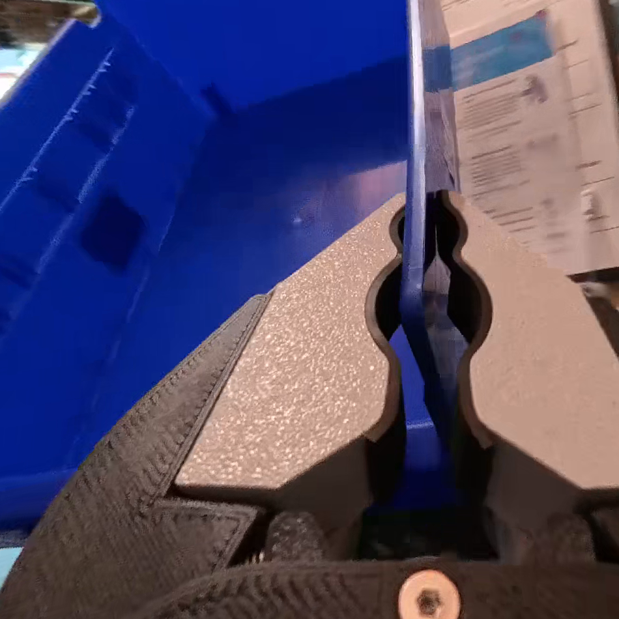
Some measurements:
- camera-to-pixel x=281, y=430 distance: 76 millimetres
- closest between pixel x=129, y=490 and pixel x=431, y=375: Pixel x=129, y=490
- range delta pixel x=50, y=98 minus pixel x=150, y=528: 229 millimetres
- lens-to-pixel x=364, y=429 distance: 73 millimetres
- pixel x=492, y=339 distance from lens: 81 millimetres
